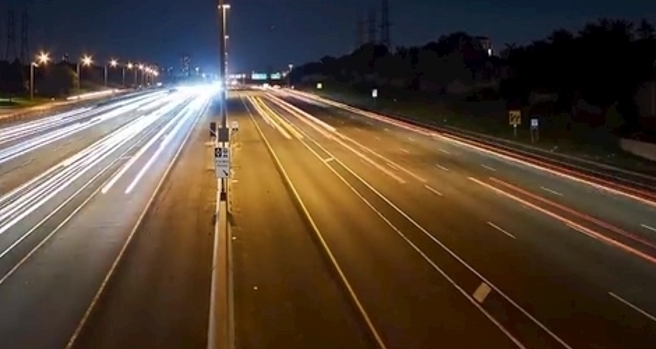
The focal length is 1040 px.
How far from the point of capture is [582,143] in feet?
214

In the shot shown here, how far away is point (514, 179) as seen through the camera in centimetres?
4474

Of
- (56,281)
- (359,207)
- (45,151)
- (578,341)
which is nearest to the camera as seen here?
(578,341)

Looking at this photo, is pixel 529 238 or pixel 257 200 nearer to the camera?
pixel 529 238

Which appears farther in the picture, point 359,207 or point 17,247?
point 359,207

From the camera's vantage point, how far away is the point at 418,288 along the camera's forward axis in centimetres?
2085

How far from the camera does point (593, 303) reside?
19.7 m

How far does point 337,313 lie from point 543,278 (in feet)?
18.8

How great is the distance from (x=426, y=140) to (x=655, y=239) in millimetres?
40148

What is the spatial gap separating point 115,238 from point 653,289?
13219 millimetres

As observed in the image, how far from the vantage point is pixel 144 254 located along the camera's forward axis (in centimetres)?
2454

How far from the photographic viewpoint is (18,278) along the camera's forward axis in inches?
834

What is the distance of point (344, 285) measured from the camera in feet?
68.7

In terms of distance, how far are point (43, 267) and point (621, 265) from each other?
41.7 ft

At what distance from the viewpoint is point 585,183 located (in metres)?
43.8

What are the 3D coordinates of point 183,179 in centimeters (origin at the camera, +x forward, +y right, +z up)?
(4239, -591, -21)

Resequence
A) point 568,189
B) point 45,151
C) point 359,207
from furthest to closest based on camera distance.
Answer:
point 45,151
point 568,189
point 359,207

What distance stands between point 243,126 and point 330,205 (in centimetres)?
4338

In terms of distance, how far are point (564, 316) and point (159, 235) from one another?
12.5 m

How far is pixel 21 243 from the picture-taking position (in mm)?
25919

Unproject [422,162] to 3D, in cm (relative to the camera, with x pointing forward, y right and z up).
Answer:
(5219, 457, 61)

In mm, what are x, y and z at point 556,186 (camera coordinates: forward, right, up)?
(42403, 8903, -426)

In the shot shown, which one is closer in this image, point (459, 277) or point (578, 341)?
point (578, 341)
